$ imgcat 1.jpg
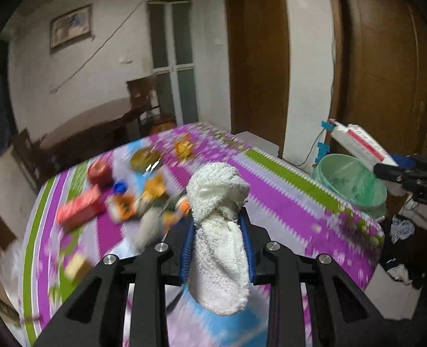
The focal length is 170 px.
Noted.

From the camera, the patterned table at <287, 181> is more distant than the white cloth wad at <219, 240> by 28.0 cm.
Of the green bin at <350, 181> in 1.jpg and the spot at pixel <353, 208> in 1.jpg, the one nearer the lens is the spot at pixel <353, 208> in 1.jpg.
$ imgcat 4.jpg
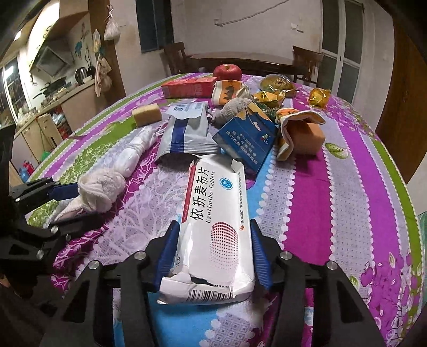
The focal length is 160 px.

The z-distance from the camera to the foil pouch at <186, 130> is 17.0 cm.
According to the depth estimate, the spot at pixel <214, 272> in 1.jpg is 8.2 cm from the camera.
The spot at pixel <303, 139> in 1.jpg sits 148.0 cm from the camera.
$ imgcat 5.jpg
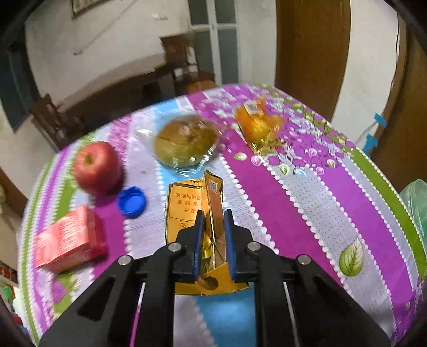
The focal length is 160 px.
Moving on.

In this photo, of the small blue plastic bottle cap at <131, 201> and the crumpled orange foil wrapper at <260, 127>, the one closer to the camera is the small blue plastic bottle cap.
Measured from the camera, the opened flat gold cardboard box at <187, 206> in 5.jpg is 13.7 cm away.
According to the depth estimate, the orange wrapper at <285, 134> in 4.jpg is 15.7 cm from the camera.
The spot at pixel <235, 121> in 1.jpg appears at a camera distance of 232.1 cm.
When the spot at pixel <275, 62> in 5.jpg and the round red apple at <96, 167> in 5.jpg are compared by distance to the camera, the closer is the round red apple at <96, 167> in 5.jpg.
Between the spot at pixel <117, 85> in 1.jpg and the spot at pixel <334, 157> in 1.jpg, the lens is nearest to the spot at pixel <334, 157> in 1.jpg.
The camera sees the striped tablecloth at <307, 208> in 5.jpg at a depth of 16.6 cm.
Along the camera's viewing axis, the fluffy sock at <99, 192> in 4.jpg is 12.1 cm out.
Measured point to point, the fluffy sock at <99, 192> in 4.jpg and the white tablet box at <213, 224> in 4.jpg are 10.5 cm apart.
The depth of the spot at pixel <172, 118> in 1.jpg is 201.2 cm.
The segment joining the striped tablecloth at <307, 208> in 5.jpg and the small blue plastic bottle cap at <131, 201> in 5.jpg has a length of 21.4 cm.
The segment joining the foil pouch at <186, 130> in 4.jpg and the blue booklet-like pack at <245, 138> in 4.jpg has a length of 6.4 cm.
